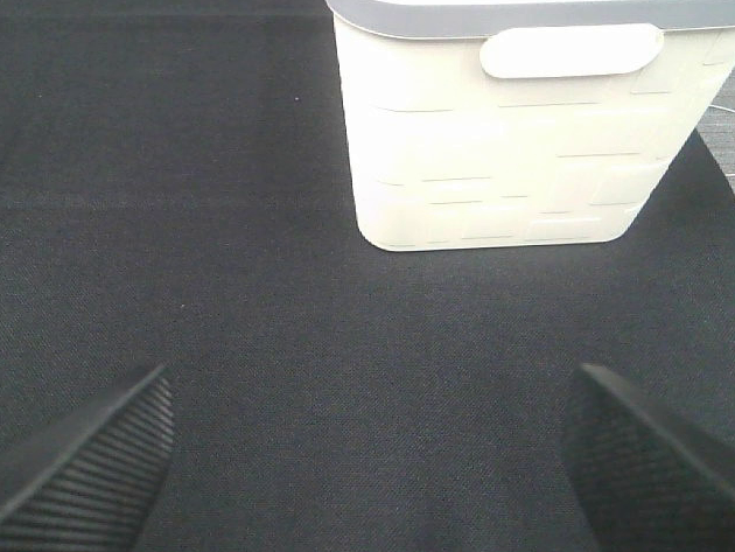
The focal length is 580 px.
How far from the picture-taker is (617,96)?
1.071 ft

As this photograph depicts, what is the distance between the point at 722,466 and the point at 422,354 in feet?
1.05

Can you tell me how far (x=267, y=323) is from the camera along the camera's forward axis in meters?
0.41

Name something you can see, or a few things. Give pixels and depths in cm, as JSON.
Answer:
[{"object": "white basket", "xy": [498, 135], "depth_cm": 34.7}]

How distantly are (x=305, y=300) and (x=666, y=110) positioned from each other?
26.0 cm

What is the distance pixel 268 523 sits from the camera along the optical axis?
33.4 centimetres

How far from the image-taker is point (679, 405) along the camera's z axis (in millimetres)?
373

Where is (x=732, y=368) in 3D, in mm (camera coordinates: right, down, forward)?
(239, 60, 388)

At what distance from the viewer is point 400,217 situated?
1.346 ft

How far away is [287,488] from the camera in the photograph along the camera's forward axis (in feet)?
1.13

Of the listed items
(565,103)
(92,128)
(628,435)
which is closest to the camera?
(628,435)

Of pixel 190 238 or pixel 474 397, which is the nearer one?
pixel 474 397

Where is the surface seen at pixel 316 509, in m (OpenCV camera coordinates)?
(-0.029, 0.132, 0.338)

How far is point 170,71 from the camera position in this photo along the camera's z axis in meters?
0.58

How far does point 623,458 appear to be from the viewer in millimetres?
95

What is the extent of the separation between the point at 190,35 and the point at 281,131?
189 mm

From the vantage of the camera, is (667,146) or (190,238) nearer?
(667,146)

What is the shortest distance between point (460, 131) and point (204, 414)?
0.23 meters
